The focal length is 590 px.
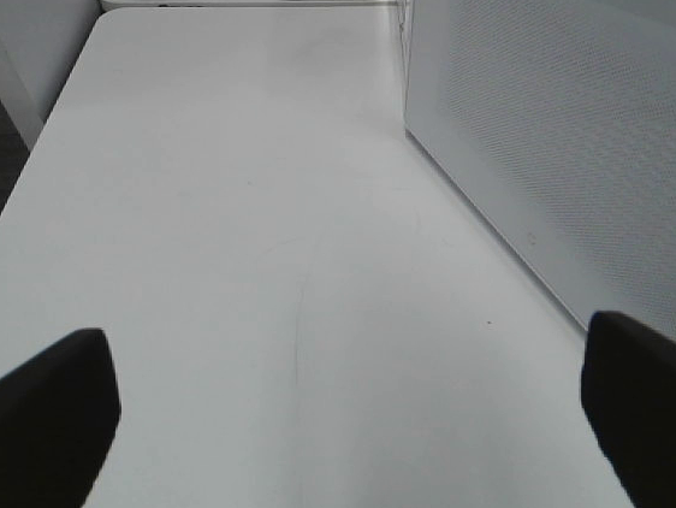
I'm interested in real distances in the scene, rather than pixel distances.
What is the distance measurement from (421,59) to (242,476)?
1.121 ft

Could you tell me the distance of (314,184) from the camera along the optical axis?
521mm

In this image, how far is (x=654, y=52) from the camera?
10.95 inches

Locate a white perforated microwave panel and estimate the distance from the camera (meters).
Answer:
(570, 155), 0.359 meters

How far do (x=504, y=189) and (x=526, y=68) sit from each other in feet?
0.332

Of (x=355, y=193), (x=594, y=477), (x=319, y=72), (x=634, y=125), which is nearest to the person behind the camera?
(x=634, y=125)

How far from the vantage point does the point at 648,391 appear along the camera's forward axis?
10.0cm

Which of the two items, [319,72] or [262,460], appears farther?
[319,72]

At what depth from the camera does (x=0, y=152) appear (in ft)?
5.856

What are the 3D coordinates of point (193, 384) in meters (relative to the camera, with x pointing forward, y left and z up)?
(0.401, 0.096, -0.087)

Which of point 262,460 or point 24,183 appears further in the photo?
point 24,183

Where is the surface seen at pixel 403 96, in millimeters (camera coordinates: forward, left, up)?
(589, -66, 157)

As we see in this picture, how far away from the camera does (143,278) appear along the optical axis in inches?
18.12

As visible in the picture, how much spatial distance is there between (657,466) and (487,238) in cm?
38.2

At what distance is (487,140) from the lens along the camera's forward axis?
17.22 inches

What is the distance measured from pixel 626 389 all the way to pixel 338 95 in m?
0.533

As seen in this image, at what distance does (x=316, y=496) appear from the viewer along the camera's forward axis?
35.2 cm

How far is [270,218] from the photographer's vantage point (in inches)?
19.54
